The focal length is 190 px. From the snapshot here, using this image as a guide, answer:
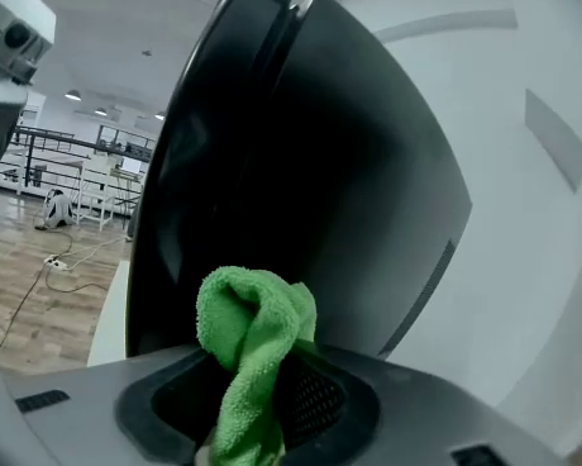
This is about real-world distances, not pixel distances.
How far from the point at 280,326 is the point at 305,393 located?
35mm

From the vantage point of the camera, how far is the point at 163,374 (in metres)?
0.05

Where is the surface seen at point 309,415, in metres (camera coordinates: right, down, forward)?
(0.012, 0.082, 0.066)

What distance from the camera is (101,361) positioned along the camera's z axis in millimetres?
199

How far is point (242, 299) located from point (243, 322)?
0.01 meters

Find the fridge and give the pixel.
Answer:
[287,171]

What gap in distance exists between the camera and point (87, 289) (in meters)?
1.01

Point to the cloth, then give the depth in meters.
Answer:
[247,348], 0.081 meters

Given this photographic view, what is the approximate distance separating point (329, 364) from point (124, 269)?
688mm

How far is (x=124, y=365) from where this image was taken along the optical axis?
47 millimetres

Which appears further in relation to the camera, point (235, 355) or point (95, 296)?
point (95, 296)

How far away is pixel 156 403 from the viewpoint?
0.04 m

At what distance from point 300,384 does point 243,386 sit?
2.7 centimetres

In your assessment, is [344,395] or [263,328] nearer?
[344,395]

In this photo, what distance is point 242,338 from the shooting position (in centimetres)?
8.5

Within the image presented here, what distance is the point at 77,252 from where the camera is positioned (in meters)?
1.30

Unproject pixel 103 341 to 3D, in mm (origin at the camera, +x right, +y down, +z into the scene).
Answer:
(-372, 220, 235)

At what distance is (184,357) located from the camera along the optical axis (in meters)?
0.06

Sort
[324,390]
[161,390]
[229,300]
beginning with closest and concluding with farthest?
1. [161,390]
2. [324,390]
3. [229,300]
